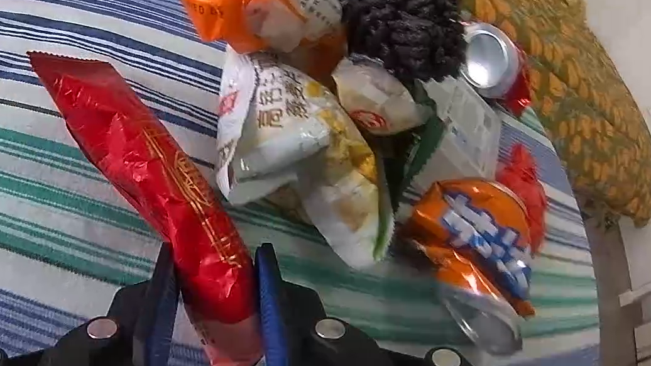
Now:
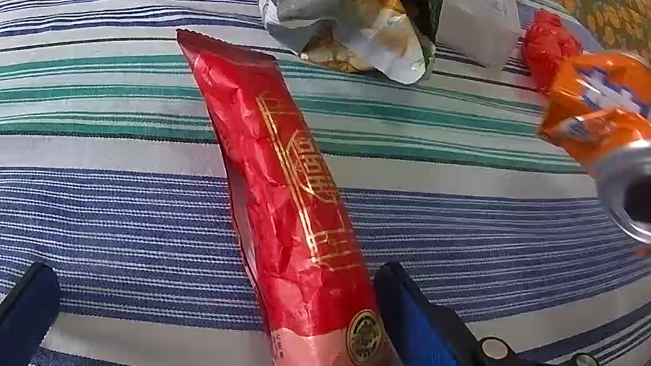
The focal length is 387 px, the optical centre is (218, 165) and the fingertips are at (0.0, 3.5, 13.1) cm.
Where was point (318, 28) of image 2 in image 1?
[272, 189]
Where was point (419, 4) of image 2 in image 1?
[397, 151]
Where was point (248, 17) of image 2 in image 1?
[205, 115]
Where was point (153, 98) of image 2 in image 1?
[77, 215]
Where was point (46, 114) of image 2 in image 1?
out of view
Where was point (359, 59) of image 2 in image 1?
[308, 215]
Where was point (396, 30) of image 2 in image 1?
[358, 203]
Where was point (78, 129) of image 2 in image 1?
out of view
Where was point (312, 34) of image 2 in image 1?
[263, 193]
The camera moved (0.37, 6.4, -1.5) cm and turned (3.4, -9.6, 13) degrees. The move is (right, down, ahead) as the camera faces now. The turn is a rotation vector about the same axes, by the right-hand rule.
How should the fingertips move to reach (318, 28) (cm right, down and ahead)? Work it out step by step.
Match in image 1: (272, 189)
Lens distortion: small
With the camera's turn undone = (272, 189) rotated by (-3.4, 9.6, -13) degrees = (347, 193)
Shift in y = 193 - 28 = 165 px
Pixels from centre = 193 - 165 = 28 px
Depth = (focal length × move down - pixels from centre × move ahead) / shift = (387 × 6.4 - 28 × (-1.5)) / 165 = (2476.8 - (-42)) / 165 = 2518.8 / 165 = 15.3 cm
Right of the camera ≈ 4.3 cm
Down from the camera ≈ -5.8 cm
From the fingertips = (right, down, depth) - fingertips = (4.3, -5.8, 15.3) - (0.0, 3.5, 13.1) = (4.3, -9.3, 2.2) cm
Between the fingers? no
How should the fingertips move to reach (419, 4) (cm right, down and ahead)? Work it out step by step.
Match in image 1: (397, 151)
Lens distortion: too large to triangulate
Depth by eye ≈ 15.3 cm
Right of the camera ≈ 9.5 cm
Down from the camera ≈ -7.6 cm
From the fingertips = (right, down, depth) - fingertips = (9.5, -7.6, 15.3) - (0.0, 3.5, 13.1) = (9.5, -11.1, 2.2) cm
Between the fingers? no
